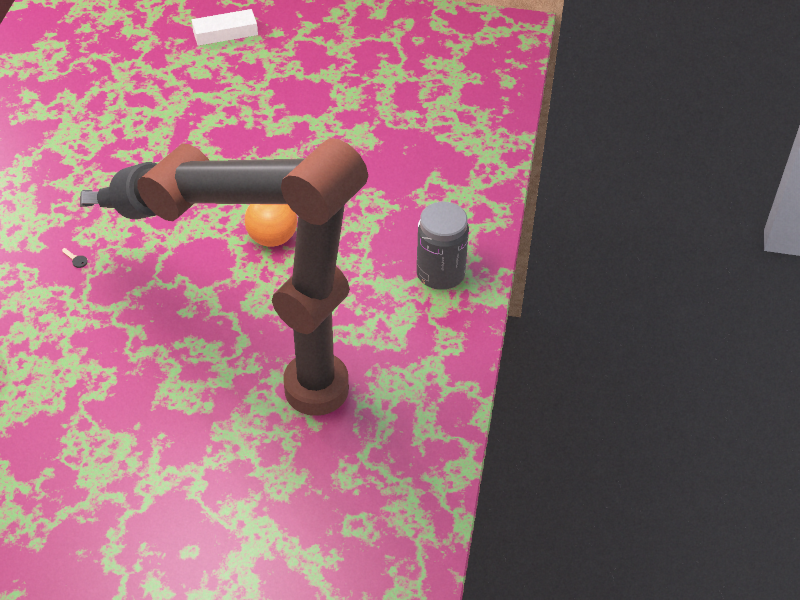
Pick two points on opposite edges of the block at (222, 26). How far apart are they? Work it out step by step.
Actual span ≈ 10.4 cm
Endpoints: (194, 32), (255, 21)
Apparent span = √((255 − 194)² + (32 − 21)²) = 62 px
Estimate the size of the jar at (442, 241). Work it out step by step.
Actual span ≈ 12.6 cm
Endpoints: (439, 289), (445, 202)
Apparent span = √((445 − 439)² + (289 − 202)²) = 87 px
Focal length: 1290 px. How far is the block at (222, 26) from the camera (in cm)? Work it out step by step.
Depth = focal length × actual span ÷ apparent span = 1290 × 10.4 ÷ 62 = 216.4 cm
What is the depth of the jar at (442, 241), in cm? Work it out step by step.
Depth = focal length × actual span ÷ apparent span = 1290 × 12.6 ÷ 87 = 186.8 cm
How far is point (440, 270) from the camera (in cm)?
178.5
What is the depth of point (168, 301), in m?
1.803
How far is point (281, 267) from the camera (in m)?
1.846
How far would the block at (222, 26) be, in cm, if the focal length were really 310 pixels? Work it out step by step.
Depth = focal length × actual span ÷ apparent span = 310 × 10.4 ÷ 62 = 52.0 cm
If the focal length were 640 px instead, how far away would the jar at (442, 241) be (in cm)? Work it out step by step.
Depth = focal length × actual span ÷ apparent span = 640 × 12.6 ÷ 87 = 92.7 cm
